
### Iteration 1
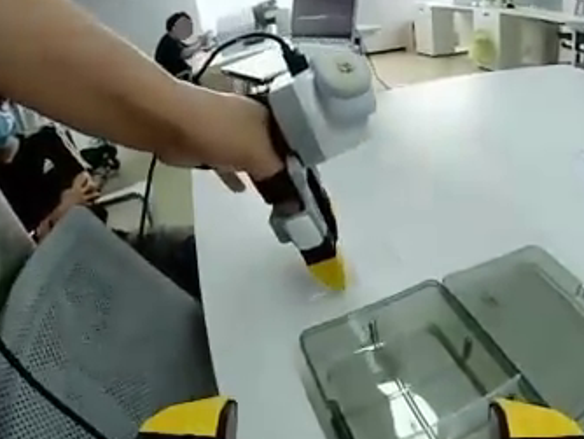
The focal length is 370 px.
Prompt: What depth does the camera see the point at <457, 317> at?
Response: roughly 25.1 centimeters

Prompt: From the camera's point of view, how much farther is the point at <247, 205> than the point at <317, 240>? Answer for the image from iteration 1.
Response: roughly 23.3 centimeters


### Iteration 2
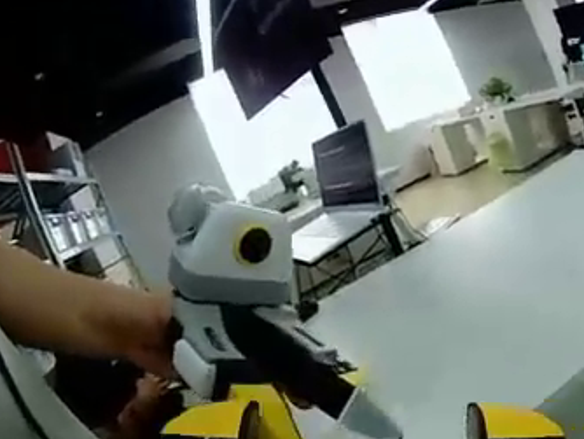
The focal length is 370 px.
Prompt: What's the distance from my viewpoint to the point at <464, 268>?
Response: roughly 66.8 centimeters

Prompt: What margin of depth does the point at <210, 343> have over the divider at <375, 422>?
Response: roughly 3.6 centimeters

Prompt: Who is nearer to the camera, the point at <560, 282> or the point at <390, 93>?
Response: the point at <560, 282>

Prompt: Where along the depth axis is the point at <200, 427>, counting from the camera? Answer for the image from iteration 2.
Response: roughly 8.4 centimeters

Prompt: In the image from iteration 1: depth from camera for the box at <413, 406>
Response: roughly 23.1 centimeters


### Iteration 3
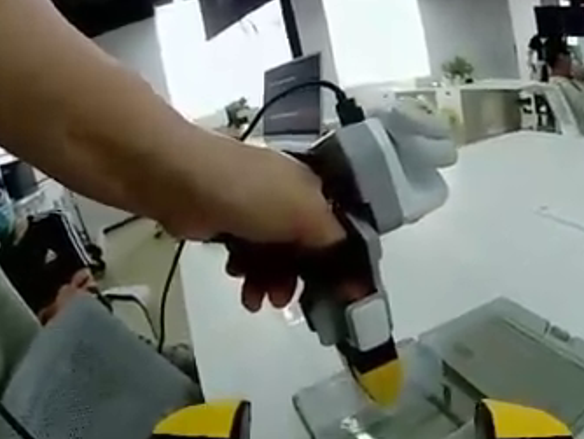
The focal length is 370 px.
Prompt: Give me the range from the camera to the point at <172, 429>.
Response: roughly 8.4 centimeters

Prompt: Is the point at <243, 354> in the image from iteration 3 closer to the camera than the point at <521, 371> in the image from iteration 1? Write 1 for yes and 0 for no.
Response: 0

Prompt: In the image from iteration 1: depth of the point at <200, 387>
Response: roughly 31.2 centimeters

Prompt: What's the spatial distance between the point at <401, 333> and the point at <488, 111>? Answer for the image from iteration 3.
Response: roughly 409.3 centimeters

